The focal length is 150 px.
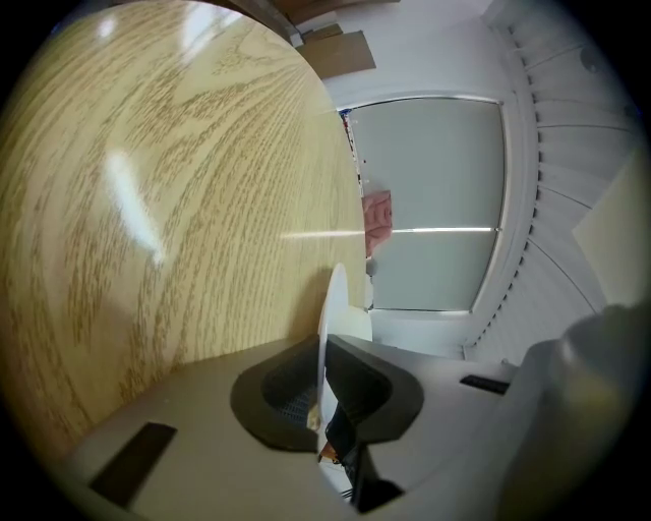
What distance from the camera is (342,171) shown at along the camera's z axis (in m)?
0.216

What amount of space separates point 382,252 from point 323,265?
7.244 ft

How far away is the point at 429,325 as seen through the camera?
7.697 ft

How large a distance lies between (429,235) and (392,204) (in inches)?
26.52

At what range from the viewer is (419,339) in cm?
257.1

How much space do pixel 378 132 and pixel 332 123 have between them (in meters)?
1.865

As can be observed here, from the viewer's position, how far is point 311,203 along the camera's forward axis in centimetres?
12.1

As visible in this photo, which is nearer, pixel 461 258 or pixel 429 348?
pixel 461 258

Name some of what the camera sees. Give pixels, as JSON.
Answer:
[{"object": "plate", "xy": [332, 315]}]

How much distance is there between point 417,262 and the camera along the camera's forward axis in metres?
2.044

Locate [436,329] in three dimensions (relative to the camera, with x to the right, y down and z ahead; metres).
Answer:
(2.130, 1.268, 2.331)

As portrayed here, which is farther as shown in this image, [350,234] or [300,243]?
[350,234]

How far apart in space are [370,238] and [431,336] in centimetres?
244.8

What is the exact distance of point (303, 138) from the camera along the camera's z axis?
105mm

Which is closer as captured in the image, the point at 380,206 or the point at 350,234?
the point at 350,234

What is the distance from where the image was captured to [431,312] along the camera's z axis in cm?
238.6

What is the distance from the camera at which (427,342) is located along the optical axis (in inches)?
100.11

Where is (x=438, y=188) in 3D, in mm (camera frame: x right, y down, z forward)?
(1390, -866, 1473)
